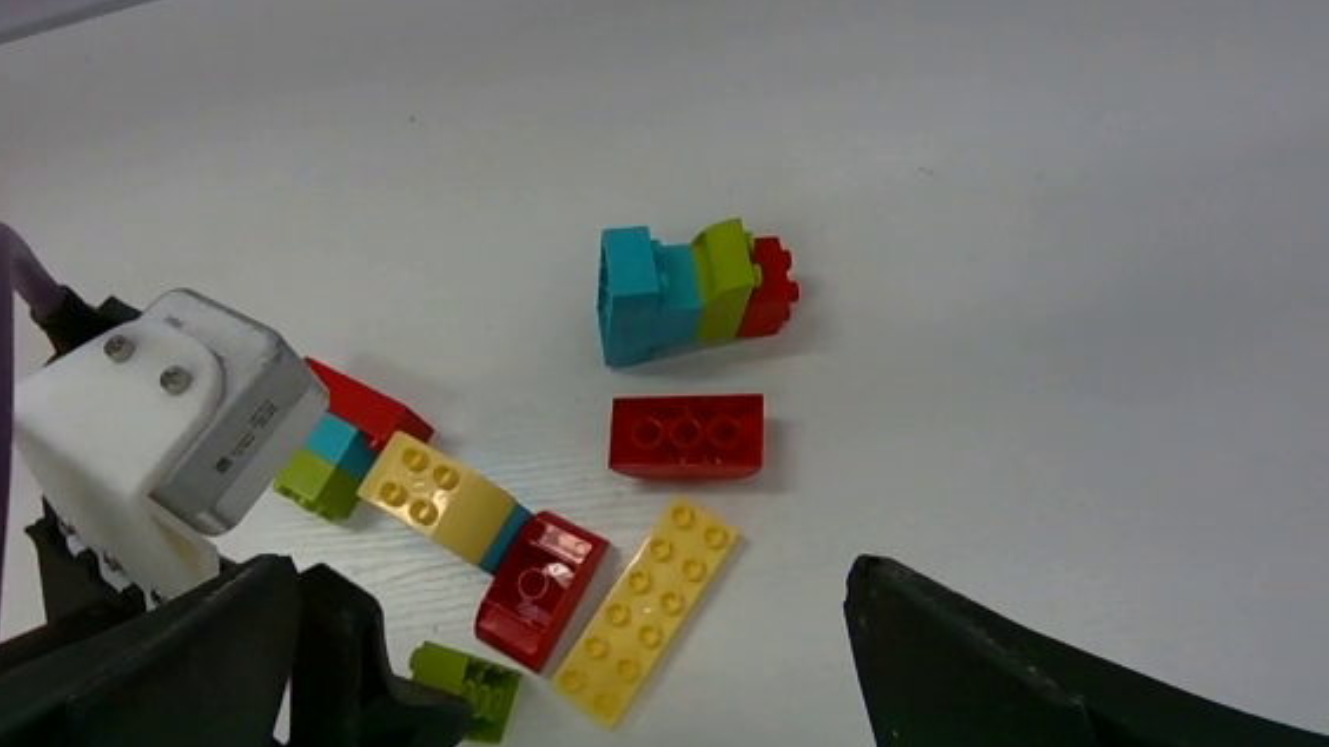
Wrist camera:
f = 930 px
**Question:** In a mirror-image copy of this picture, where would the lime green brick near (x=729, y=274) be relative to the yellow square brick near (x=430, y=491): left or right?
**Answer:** left

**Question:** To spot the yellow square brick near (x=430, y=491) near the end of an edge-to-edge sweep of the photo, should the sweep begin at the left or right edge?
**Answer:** right

